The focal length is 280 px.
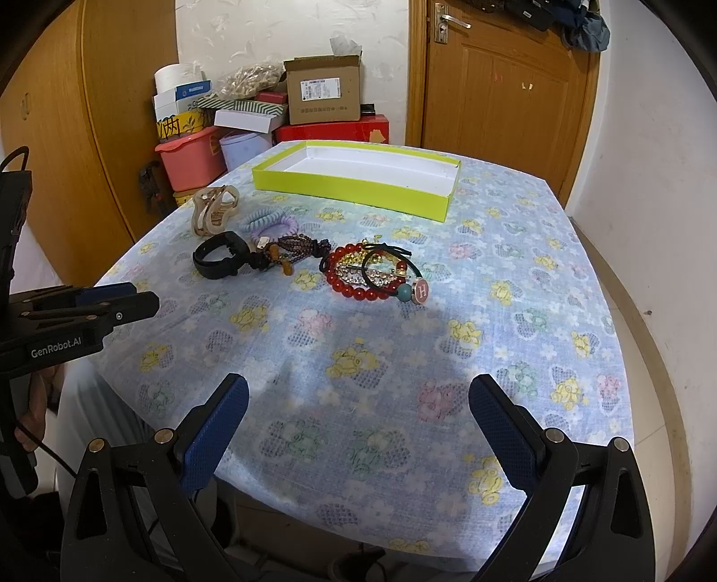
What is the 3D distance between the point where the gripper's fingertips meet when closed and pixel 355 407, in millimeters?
39

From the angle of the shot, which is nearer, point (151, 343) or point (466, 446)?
point (466, 446)

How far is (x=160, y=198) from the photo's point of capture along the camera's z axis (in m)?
0.76

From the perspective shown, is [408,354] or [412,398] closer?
[412,398]

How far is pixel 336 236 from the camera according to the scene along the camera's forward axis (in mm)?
273

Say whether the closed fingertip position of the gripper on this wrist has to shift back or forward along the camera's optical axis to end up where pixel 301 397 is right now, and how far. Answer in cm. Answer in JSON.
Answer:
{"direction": "forward", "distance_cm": 3.2}

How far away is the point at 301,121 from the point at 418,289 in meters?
0.88

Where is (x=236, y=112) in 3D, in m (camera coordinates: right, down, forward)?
(-0.387, -0.606, 0.675)

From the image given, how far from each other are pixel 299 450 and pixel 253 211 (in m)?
0.29

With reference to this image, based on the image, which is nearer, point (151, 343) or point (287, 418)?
point (287, 418)

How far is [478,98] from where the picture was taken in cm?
78.9

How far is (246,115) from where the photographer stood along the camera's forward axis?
26.98 inches

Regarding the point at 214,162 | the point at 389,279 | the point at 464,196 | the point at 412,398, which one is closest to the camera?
the point at 412,398

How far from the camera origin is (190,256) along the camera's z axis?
10.39 inches

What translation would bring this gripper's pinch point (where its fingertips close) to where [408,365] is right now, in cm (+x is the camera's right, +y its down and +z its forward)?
(3.3, 0.6, 4.7)

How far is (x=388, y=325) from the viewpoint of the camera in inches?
7.83

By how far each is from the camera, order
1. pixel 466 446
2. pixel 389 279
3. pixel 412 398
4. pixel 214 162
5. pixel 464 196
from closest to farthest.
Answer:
pixel 466 446
pixel 412 398
pixel 389 279
pixel 464 196
pixel 214 162

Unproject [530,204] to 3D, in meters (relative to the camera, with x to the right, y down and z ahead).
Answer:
(0.264, -0.146, 0.342)

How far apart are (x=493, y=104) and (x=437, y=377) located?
1.16 meters

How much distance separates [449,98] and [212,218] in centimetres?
100.3

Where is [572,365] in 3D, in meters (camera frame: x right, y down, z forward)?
(0.171, 0.051, 0.165)

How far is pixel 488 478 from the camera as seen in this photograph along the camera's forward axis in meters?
0.12

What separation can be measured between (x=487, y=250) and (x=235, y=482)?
291 millimetres

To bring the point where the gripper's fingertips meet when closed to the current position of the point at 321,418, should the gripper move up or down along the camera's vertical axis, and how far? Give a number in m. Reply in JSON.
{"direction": "down", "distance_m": 0.033}

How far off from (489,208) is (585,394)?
26.4 centimetres

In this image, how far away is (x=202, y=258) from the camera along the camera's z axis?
0.26 metres

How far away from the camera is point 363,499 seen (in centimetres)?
11.8
